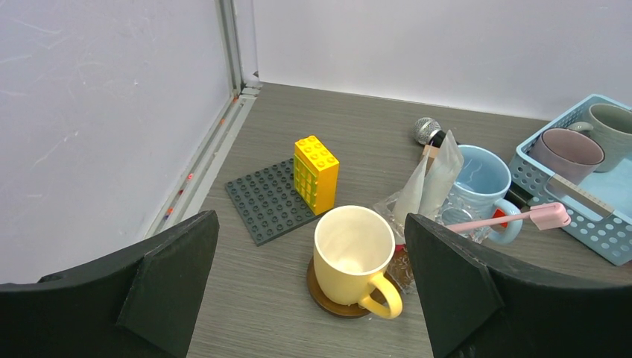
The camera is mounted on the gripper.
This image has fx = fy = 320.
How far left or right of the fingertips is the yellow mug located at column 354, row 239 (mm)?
49 to the right

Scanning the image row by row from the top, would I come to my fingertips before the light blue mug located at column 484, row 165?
no

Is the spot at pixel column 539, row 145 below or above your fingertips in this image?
above

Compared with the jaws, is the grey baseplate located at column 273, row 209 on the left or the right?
left

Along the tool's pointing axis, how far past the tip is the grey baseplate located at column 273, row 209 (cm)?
19.9

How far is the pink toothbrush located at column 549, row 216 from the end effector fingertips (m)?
0.266

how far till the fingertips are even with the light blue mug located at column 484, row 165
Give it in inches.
8.7

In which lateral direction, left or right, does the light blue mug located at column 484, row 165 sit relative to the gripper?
right

